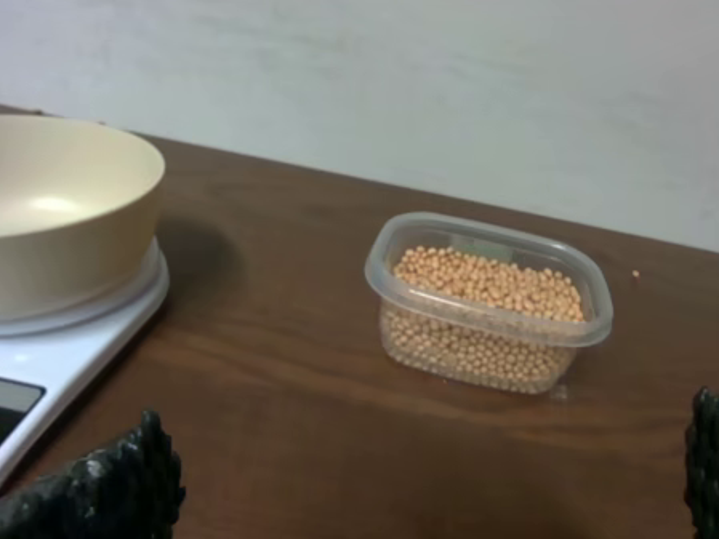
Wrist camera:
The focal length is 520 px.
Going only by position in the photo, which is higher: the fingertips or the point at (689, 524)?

The fingertips

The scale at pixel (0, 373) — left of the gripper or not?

Yes

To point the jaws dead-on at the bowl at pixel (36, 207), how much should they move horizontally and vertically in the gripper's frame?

Left by 26.7 centimetres, down by 3.5 centimetres

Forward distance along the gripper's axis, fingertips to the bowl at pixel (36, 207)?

27.0 centimetres

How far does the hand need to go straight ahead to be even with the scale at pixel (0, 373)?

14.8 centimetres

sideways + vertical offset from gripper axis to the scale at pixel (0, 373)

Left by 21.7 centimetres, down by 8.6 centimetres

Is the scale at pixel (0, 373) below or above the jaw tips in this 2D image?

Above

